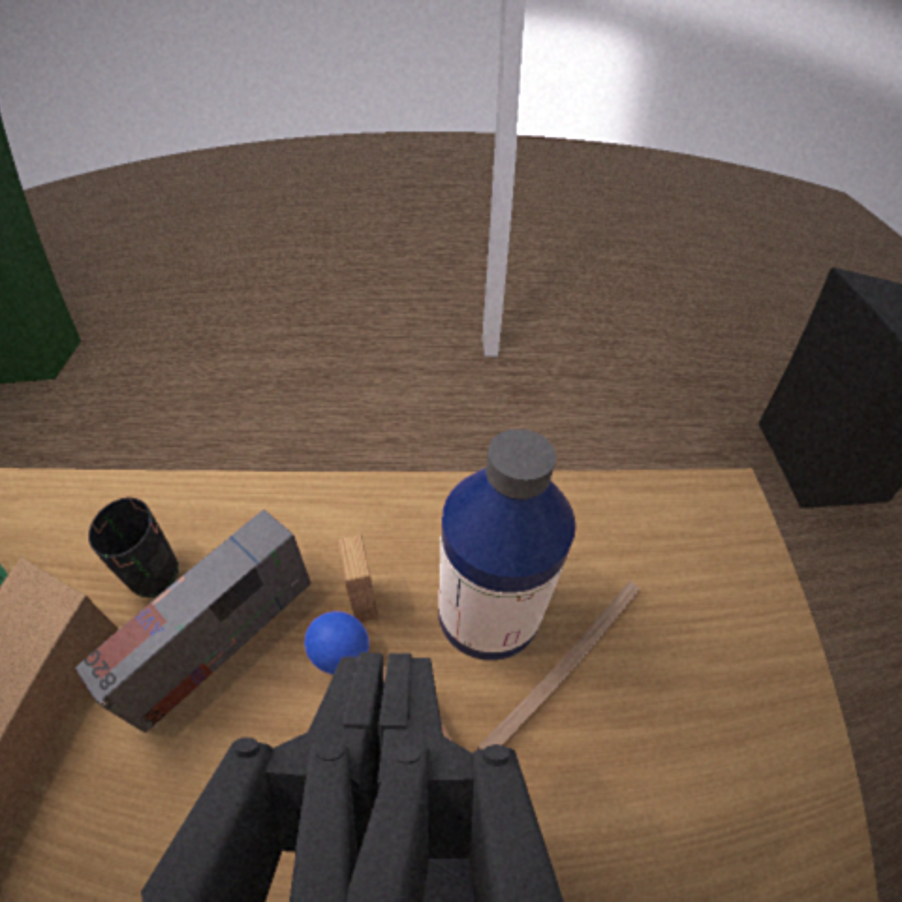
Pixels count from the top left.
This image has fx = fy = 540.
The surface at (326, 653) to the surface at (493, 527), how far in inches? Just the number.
5.2

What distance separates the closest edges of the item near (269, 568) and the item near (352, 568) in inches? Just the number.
1.0

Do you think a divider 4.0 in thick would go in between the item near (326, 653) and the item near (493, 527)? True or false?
False.

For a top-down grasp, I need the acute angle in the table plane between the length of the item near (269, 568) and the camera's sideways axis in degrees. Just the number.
52

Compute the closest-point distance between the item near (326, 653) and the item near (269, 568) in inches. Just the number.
1.3

